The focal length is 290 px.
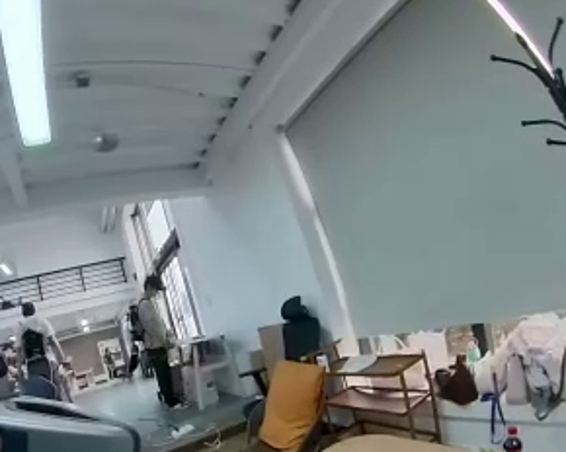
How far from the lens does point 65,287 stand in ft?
10.817

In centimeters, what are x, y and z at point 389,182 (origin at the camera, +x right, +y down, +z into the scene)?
(68.5, -29.3, 203.9)

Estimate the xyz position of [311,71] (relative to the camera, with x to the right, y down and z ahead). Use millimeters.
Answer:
(250, -1144, 2272)

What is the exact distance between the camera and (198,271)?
3.913 metres

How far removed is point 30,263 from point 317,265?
12.505 feet

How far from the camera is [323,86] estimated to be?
7.714 ft

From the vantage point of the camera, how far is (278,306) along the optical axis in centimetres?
265.8

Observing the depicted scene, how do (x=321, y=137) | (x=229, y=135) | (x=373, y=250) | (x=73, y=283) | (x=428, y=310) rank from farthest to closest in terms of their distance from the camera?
(x=73, y=283)
(x=229, y=135)
(x=321, y=137)
(x=373, y=250)
(x=428, y=310)

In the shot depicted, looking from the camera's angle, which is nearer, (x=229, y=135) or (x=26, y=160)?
(x=26, y=160)

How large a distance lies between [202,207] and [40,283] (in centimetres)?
253.8

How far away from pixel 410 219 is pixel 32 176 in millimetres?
3044

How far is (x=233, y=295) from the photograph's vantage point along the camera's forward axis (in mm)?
3240

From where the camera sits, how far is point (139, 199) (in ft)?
9.506

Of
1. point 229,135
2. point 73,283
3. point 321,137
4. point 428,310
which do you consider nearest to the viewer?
point 428,310

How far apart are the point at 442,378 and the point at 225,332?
8.490 feet

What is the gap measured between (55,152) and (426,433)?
135.03 inches

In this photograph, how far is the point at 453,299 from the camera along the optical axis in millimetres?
1721

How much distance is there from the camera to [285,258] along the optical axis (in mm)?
2543

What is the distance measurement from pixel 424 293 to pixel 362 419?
3.243 feet

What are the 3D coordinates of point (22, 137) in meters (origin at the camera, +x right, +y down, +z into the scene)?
(-1.488, -0.666, 1.382)

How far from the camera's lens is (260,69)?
238.6cm

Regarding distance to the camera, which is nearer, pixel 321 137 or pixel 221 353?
pixel 321 137

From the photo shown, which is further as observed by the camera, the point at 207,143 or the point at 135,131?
the point at 207,143
